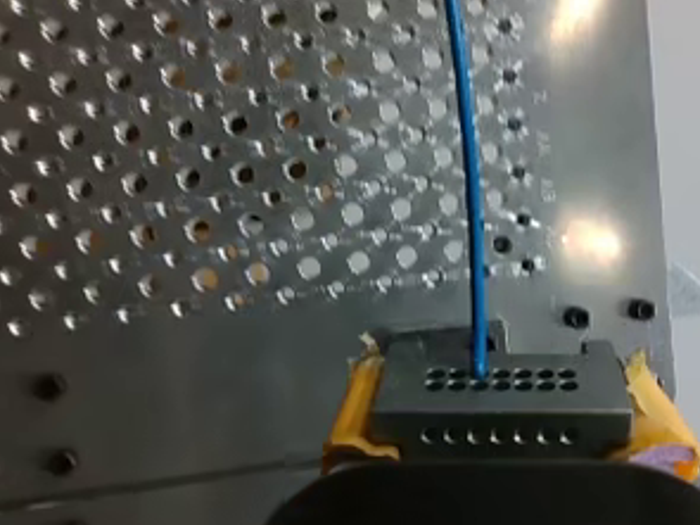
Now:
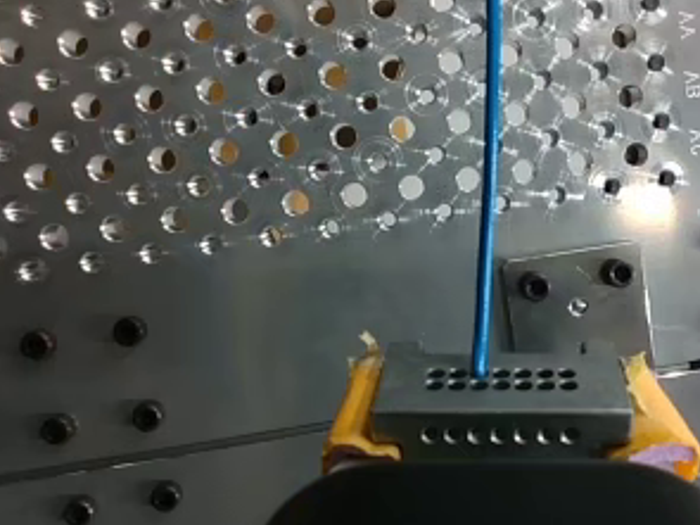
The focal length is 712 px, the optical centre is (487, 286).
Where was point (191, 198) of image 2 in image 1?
[112, 273]
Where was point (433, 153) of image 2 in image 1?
[328, 240]
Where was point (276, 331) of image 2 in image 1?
[183, 390]
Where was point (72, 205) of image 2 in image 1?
[5, 277]
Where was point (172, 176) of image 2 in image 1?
[96, 255]
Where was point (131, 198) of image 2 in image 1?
[59, 272]
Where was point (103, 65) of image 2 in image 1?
[40, 158]
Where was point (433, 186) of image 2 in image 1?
[327, 267]
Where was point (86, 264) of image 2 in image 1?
[14, 328]
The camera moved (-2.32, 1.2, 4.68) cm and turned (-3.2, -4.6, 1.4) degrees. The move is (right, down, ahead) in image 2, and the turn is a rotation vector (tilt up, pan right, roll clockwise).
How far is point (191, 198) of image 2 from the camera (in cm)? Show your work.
In image 1: (112, 273)
Lens distortion: small
Corrected for the turn = (112, 273) rotated by (3.2, 4.6, -1.4) degrees = (181, 243)
Disparity in y = 243 − 198 = 45 px
Pixels from centre = 243 − 286 = -43 px
Depth = (focal length × move down − pixels from centre × move ahead) / disparity = (712 × 1.2 − (-43) × 4.68) / 45 = (854.4 − (-201.24)) / 45 = 1055.64 / 45 = 23.5 cm
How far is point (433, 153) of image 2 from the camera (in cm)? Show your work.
In image 1: (328, 240)
Lens distortion: small
Corrected for the turn = (328, 240) rotated by (3.2, 4.6, -1.4) degrees = (385, 204)
Disparity in y = 204 − 153 = 51 px
Pixels from centre = 204 − 286 = -82 px
Depth = (focal length × move down − pixels from centre × move ahead) / disparity = (712 × 1.2 − (-82) × 4.68) / 51 = (854.4 − (-383.76)) / 51 = 1238.16 / 51 = 24.3 cm
